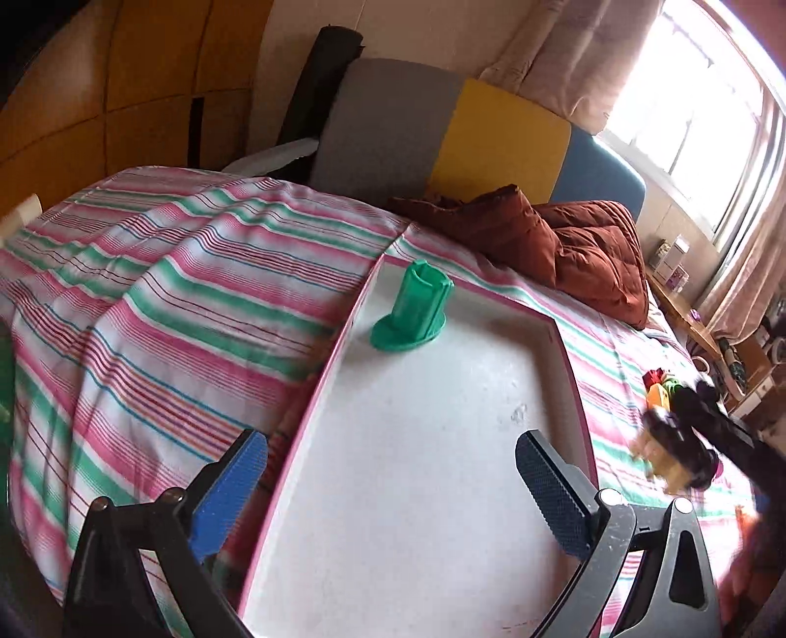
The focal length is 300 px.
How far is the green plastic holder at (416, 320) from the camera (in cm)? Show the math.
Physical size ≈ 6.9 cm
Edges: (394, 351), (440, 270)
Size in the image = √((440 − 394)² + (351 − 270)²) = 93 px
Depth = focal length × physical size ÷ size in the image = 300 × 6.9 ÷ 93 = 22.3 cm
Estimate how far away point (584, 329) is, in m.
0.363
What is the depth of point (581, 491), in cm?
6.6
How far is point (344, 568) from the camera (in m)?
0.119
